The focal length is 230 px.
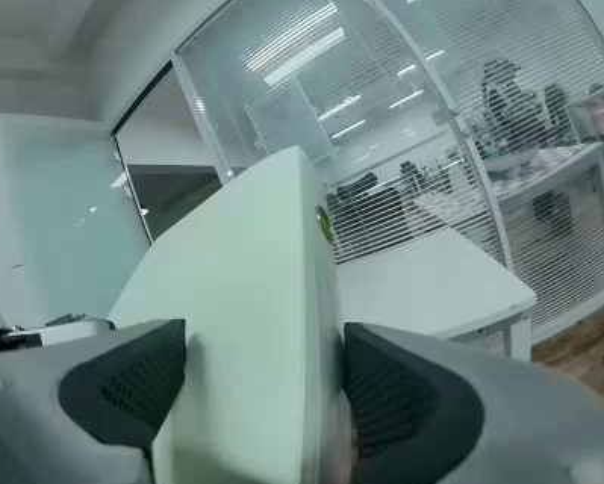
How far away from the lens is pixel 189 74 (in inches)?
39.62

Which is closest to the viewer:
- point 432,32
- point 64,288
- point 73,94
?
point 432,32

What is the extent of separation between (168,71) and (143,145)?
1065 millimetres

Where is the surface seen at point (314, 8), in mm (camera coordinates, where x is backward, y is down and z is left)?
(-745, -1059, -101)

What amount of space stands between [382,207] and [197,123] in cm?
105.3

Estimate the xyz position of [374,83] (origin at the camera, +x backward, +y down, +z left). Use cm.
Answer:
(-80.7, -63.7, -32.1)

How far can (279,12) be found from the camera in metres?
0.787

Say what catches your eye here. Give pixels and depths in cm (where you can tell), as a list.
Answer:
- panel (252, 253)
- table (432, 282): 58.5 cm

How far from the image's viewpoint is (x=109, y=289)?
1192 millimetres

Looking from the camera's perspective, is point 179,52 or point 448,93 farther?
point 179,52

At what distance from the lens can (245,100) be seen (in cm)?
97.2

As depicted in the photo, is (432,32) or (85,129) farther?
(85,129)

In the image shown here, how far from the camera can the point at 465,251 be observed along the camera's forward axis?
641 millimetres

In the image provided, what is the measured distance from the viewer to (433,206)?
2.912 feet

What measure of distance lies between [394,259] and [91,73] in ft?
8.825

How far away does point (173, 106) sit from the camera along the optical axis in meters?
2.019

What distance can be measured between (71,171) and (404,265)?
1993 mm

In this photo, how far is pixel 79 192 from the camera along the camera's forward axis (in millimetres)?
1084
